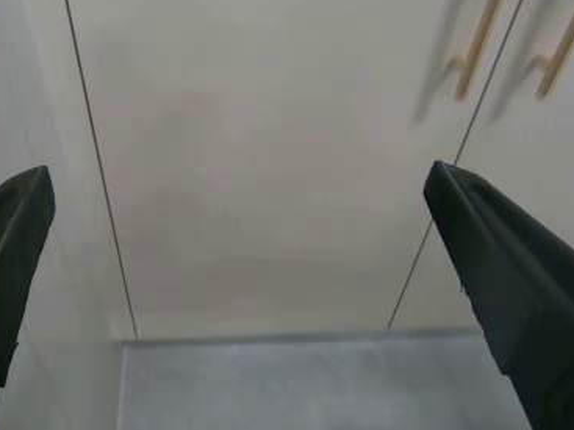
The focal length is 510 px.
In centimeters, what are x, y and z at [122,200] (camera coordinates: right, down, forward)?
(-18.4, -1.6, 55.0)

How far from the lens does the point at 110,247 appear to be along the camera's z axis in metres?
0.609

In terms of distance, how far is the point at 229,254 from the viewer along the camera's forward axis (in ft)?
2.102

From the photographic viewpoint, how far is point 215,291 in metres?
0.692

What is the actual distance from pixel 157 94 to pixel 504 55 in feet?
1.057

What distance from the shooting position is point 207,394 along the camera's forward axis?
2.667 ft

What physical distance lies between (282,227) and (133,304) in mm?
249

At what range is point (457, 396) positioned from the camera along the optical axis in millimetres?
867

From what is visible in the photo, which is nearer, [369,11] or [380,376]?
[369,11]

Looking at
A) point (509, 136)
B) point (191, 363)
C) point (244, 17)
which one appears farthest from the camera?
point (191, 363)

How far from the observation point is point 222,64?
45.0 centimetres

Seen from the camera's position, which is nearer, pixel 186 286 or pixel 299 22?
pixel 299 22

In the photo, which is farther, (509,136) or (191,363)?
(191,363)

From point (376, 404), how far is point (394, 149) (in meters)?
0.469

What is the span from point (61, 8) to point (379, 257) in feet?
1.563

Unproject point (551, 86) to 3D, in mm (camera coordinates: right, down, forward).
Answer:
(247, -122, 523)

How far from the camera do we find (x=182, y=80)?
454 millimetres

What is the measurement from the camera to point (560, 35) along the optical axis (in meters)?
0.495

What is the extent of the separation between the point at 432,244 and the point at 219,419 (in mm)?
418

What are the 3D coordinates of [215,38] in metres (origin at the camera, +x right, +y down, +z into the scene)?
(-0.062, -0.152, 0.430)

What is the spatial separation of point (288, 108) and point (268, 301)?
12.59 inches

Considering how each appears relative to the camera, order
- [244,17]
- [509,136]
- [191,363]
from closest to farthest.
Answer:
1. [244,17]
2. [509,136]
3. [191,363]

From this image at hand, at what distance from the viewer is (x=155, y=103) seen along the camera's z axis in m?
0.467
